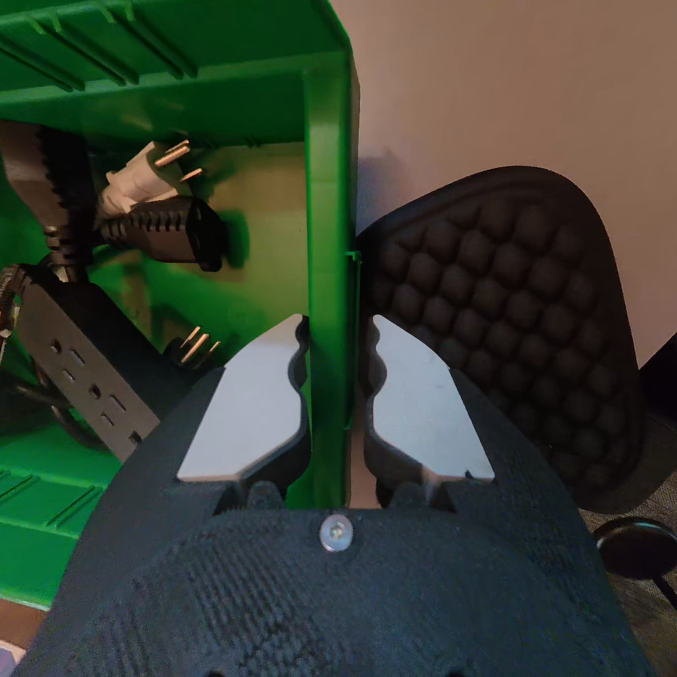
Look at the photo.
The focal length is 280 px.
the black power strip at <84, 370> camera range = 128 mm
depth at the white plug at <139, 183> = 138 mm
the green bin at <326, 183>/the tan table at <513, 91> closer to camera = The green bin
depth gap pixel <19, 555> vs pixel <199, 67> = 42 mm
